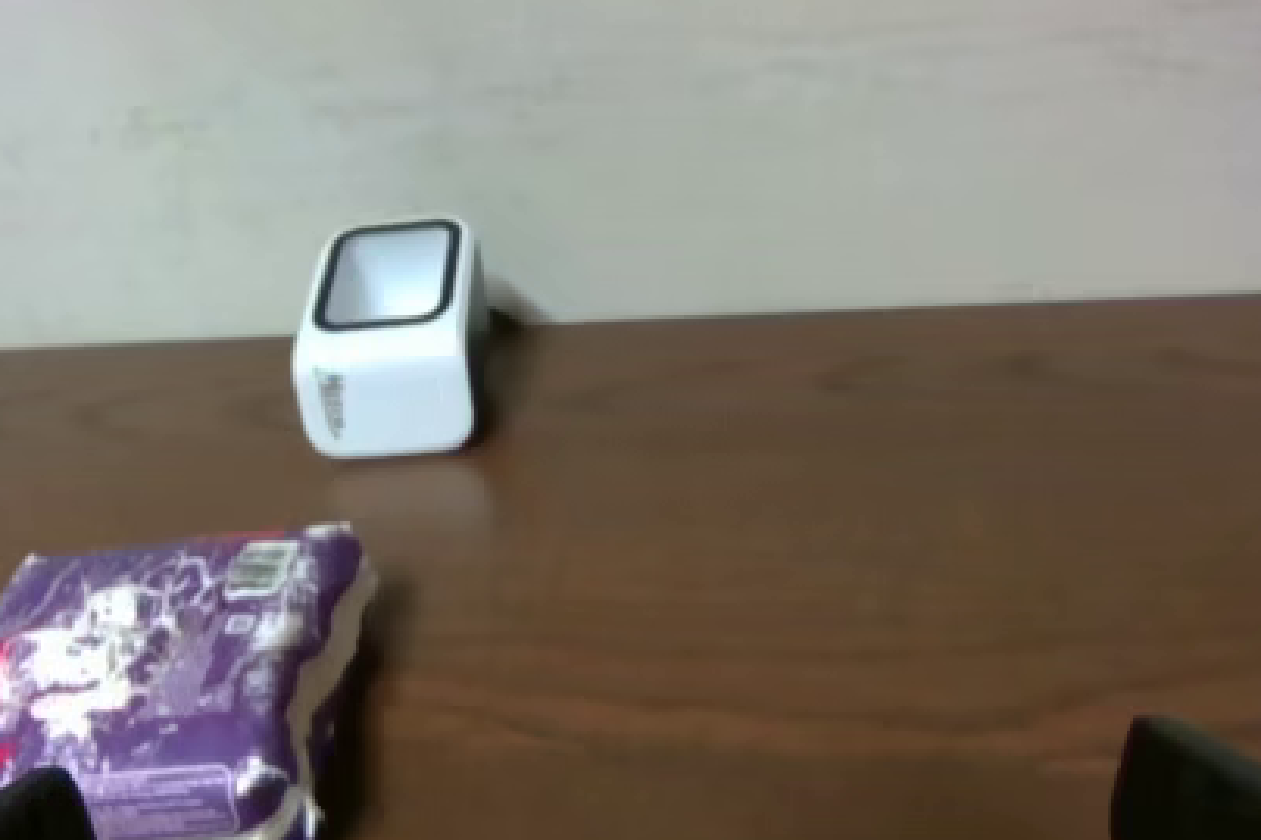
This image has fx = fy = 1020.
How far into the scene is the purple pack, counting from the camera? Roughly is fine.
0.30 meters.
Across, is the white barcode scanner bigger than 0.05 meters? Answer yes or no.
Yes.
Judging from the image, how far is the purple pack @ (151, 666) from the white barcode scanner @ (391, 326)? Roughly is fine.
0.24 meters.
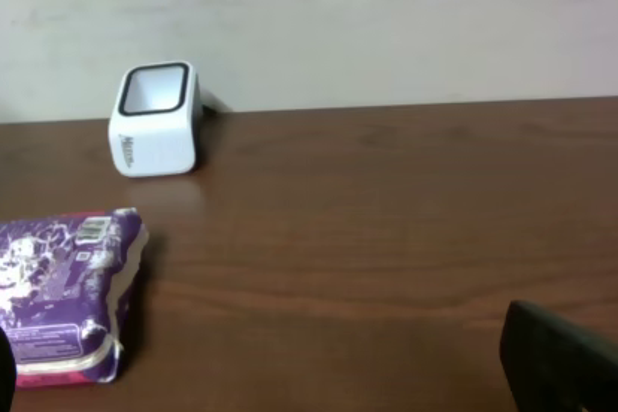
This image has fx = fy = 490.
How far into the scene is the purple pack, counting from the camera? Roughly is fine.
0.30 meters.
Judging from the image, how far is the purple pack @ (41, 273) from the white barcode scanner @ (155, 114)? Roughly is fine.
0.23 meters.
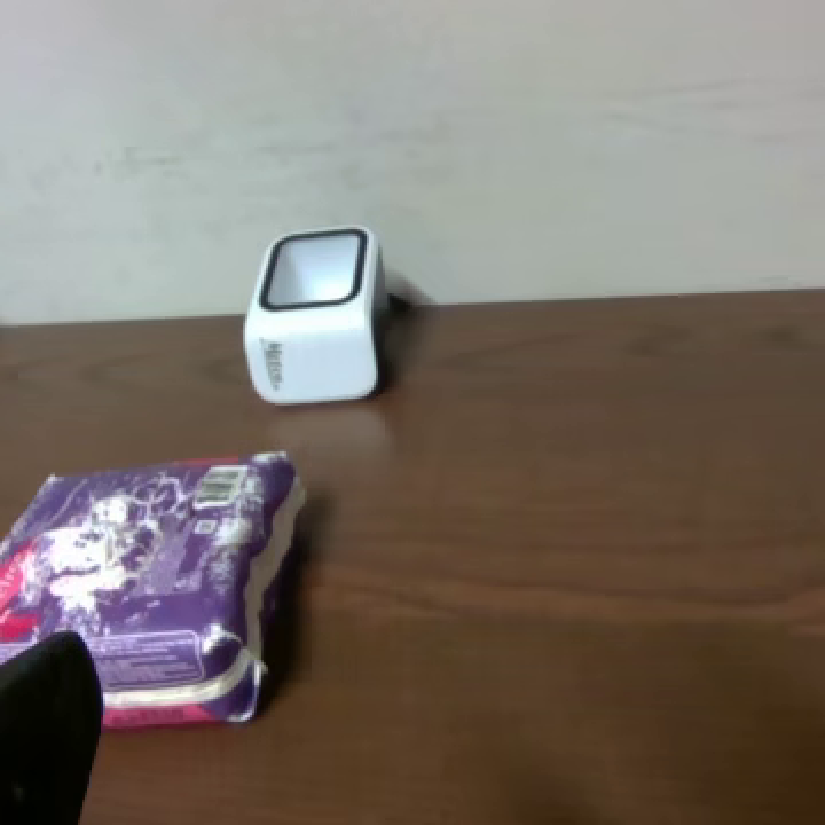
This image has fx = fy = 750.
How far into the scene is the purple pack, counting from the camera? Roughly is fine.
0.30 meters.
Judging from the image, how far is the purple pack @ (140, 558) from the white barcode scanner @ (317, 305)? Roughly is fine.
0.24 meters.
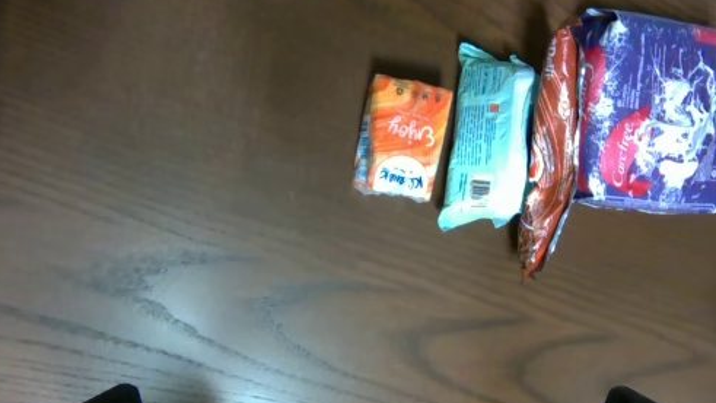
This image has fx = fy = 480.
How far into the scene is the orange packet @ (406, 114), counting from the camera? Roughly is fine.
0.30 meters.
